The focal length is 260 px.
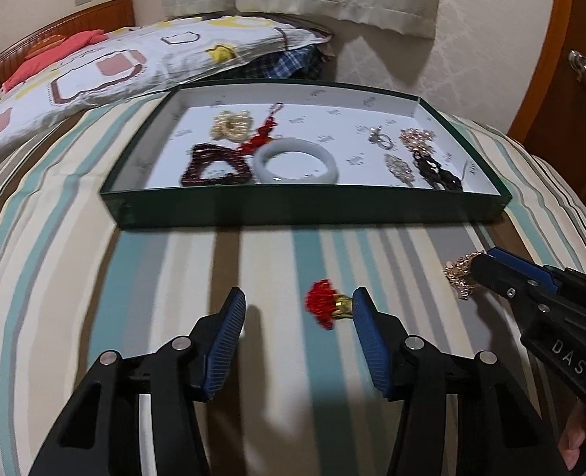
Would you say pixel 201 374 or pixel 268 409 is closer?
pixel 201 374

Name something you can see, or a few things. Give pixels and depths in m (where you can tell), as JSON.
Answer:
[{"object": "wooden door", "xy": [584, 106]}, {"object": "striped bed cover", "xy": [68, 295]}, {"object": "patterned quilt", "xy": [89, 73]}, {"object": "green tray", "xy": [299, 205], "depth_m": 0.157}]

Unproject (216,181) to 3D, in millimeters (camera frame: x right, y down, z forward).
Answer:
(-58, -42, 185)

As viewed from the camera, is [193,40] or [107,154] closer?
[107,154]

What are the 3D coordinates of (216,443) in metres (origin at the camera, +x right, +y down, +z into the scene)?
(-0.036, 0.094, 0.087)

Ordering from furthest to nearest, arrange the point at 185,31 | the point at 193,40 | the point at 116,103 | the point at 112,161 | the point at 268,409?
the point at 185,31 > the point at 193,40 > the point at 116,103 > the point at 112,161 > the point at 268,409

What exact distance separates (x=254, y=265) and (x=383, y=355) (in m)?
0.095

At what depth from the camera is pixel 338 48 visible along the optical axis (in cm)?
77.0

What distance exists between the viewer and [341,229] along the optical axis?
174 mm

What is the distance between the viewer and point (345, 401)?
106 mm

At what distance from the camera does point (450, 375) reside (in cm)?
6.2

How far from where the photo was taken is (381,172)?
0.724 ft

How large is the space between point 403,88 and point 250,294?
901mm

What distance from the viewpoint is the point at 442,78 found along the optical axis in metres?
0.612

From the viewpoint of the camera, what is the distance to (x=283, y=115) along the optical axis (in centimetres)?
27.7

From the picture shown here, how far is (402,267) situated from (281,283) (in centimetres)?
7.9

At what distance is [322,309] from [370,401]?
0.182 feet

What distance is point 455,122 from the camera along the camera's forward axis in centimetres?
39.7
